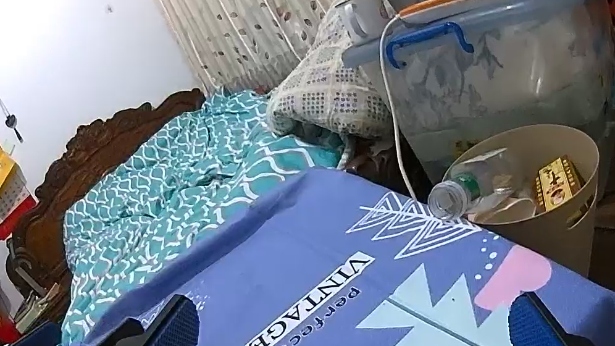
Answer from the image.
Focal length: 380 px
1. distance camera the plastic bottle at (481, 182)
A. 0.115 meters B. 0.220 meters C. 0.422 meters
C
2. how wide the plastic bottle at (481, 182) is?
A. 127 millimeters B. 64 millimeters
B
